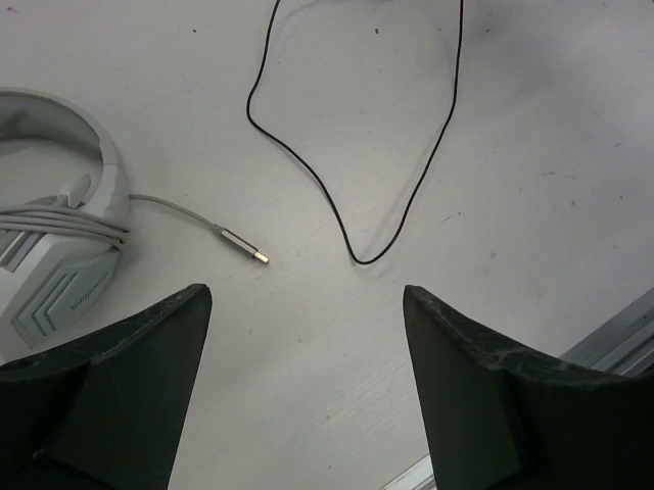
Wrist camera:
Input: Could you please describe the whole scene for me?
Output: A white headset with its light-coloured cable wrapped around it lies at the left, with a metal-cased plug at the cable's end. A thin black cord hangs or lies in a V-shaped loop towards the top and middle of a pale, speckled surface. Two dark gripper fingers reach in from the bottom corners.
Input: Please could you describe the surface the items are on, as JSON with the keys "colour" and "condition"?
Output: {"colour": "pale grey or off-white", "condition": "marked with small dark specks"}
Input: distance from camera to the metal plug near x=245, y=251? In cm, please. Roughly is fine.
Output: 34 cm.
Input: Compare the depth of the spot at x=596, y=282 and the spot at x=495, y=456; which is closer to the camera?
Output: The spot at x=495, y=456.
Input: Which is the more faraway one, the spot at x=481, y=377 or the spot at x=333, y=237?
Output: The spot at x=333, y=237.
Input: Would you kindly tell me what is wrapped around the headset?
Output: A light-coloured cable is wrapped around the headset.
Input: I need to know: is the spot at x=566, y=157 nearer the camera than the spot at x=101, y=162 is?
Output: No.
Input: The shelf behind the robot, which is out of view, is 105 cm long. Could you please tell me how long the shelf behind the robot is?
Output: 105 cm
